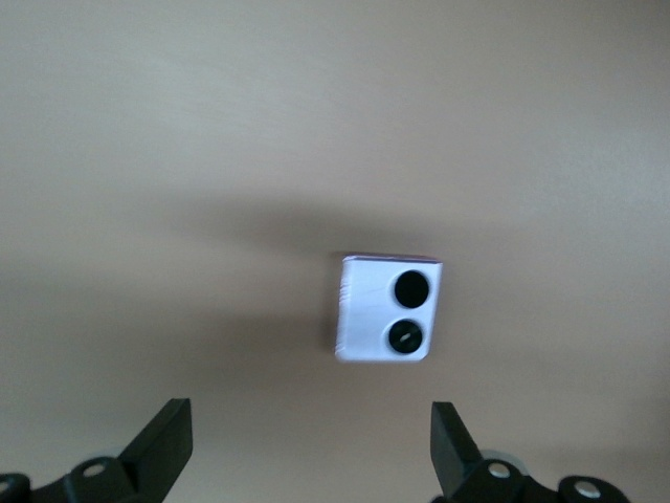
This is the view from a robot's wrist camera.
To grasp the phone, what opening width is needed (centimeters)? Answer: 8.0 centimeters
